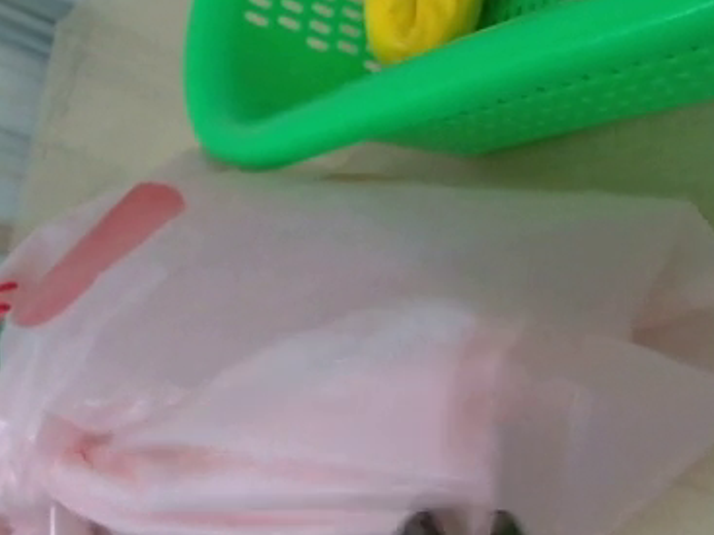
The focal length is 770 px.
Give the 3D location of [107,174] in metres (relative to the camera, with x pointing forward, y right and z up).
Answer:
(0.627, -0.191, 0.072)

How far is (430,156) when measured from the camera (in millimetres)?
318

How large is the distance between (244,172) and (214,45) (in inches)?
2.73

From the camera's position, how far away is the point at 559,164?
263 mm

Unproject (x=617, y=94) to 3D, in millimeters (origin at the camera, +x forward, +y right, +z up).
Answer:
(201, 70, 47)

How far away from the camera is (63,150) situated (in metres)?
0.739

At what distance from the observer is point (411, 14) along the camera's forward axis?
276mm

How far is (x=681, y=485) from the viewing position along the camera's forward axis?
199mm

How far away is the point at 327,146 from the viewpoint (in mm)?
212

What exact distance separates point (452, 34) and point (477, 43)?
4.73 inches

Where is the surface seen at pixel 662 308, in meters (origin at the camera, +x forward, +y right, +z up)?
(0.199, 0.083, -0.011)

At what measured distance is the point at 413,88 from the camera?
0.587ft

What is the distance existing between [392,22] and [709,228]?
13.4 cm

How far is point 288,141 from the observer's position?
0.220m

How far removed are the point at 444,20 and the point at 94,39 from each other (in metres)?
0.561

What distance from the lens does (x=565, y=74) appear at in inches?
5.95
